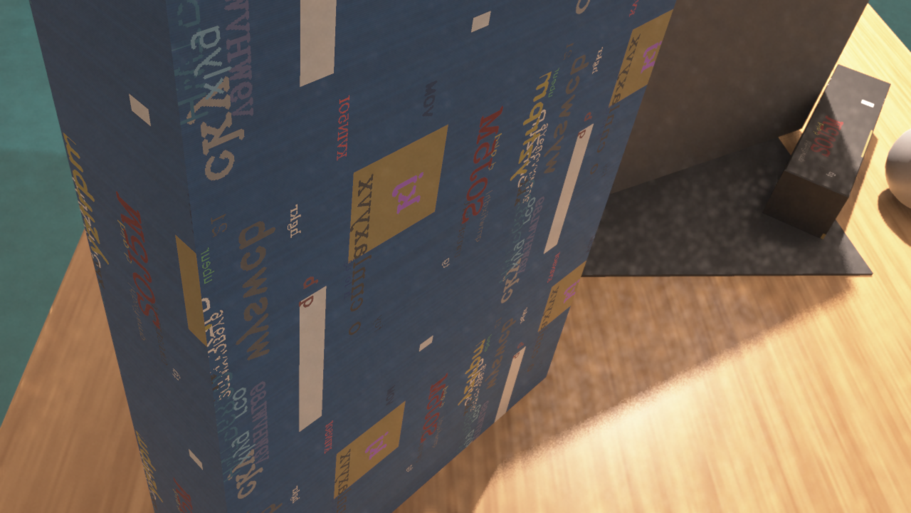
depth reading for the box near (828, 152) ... 56.0 cm.
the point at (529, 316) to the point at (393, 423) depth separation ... 4.9 cm.
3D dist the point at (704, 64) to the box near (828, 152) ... 12.0 cm.
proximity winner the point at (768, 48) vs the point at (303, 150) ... The point at (303, 150).
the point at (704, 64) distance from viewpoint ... 51.6 cm.
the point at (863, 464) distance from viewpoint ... 42.3 cm.
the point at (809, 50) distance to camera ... 57.7 cm.
